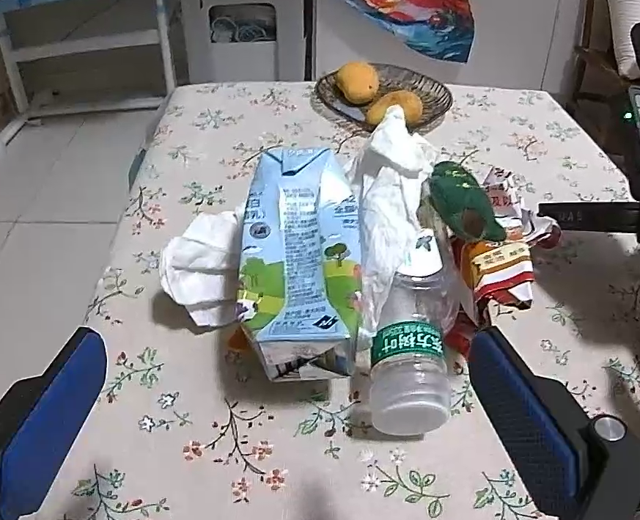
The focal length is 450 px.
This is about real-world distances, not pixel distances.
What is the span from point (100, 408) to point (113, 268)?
0.366 ft

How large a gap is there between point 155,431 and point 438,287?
169 millimetres

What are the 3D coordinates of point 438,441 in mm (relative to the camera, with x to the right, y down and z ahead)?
(65, 98, 225)

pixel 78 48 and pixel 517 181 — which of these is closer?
pixel 517 181

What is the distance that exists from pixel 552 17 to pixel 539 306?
4.263 ft

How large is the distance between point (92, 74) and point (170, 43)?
42.9 centimetres

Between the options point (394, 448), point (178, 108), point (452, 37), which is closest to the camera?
point (394, 448)

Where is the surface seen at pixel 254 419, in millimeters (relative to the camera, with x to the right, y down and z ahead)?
(-34, 86, 230)

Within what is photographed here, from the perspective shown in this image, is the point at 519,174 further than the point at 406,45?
No

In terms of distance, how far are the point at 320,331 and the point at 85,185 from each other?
1077mm

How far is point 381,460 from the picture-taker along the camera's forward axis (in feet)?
0.710

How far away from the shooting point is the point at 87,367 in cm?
10.0

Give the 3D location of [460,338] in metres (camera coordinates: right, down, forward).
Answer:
(0.081, 0.046, 0.249)

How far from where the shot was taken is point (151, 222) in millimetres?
333

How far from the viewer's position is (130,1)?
3.865 feet

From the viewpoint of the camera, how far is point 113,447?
0.208 metres

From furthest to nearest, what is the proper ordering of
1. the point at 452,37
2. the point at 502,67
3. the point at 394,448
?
1. the point at 502,67
2. the point at 452,37
3. the point at 394,448

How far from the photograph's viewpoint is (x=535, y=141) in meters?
0.447

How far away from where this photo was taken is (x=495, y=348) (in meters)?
0.104

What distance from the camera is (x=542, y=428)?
7.7 centimetres

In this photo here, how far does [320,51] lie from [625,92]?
111.1 centimetres

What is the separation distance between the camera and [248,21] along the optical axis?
3.773ft
